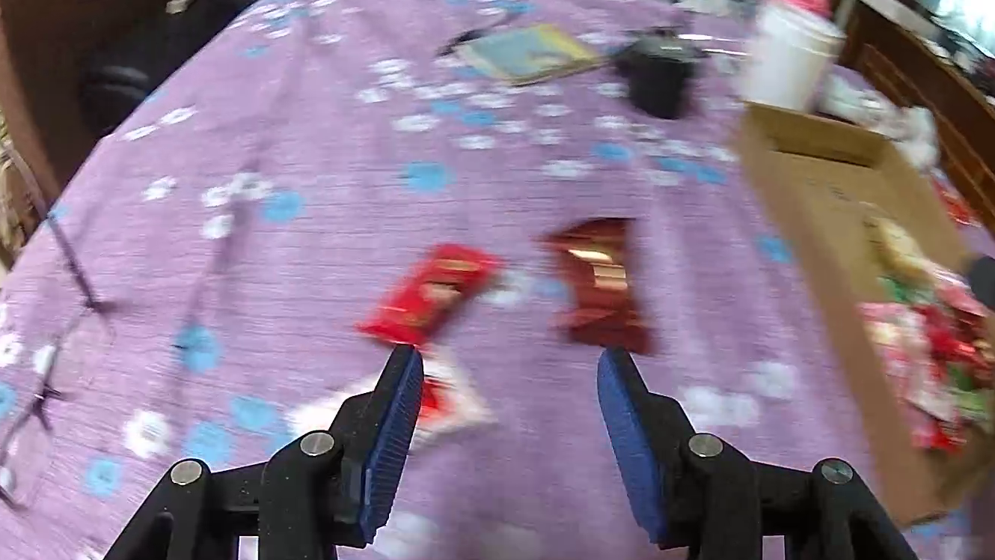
What's the minimum gripper opening that fits around the red snack packet seen at (451, 274) (cm)? Number only.
Answer:
2.5
Report the point-to-point distance between the red snack packet seen at (451, 274) and the dark red packet seen at (589, 250). In cm, please. Number only.
Answer:
6.4
Find the depth of the cardboard box. In cm, please. Number only.
Answer:
31.8
